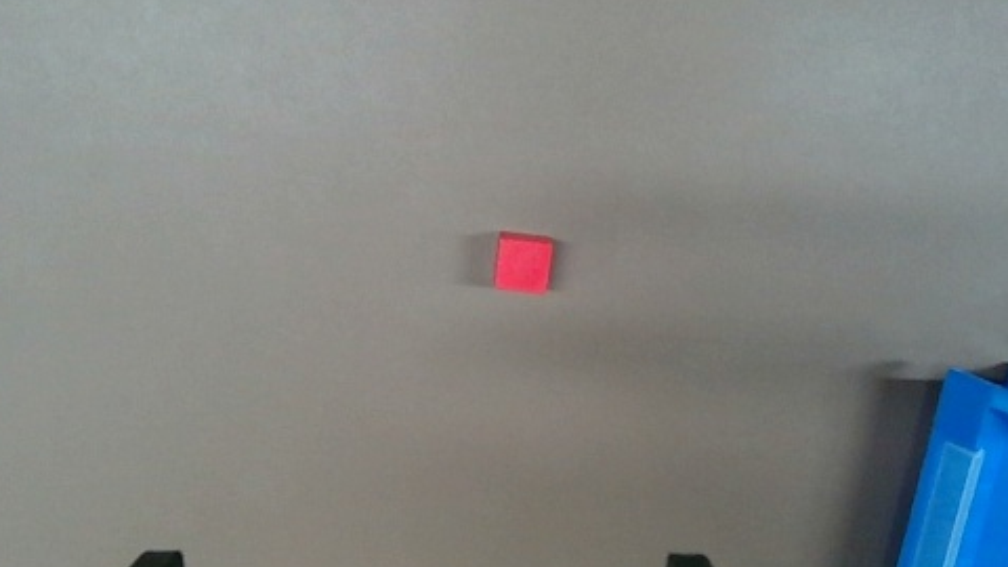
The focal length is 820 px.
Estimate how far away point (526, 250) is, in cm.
54.7
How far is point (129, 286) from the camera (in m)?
0.573
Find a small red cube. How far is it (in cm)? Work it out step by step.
Position in the image: (521, 253)
Edges: (520, 290), (527, 236)
Size in pixels = √((527 - 520)² + (290 - 236)²) = 54 px
Real size ≈ 3.7 cm
Depth = focal length × real size / size in pixels = 820 × 3.7 / 54 = 56.2 cm
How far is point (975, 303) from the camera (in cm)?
58.0
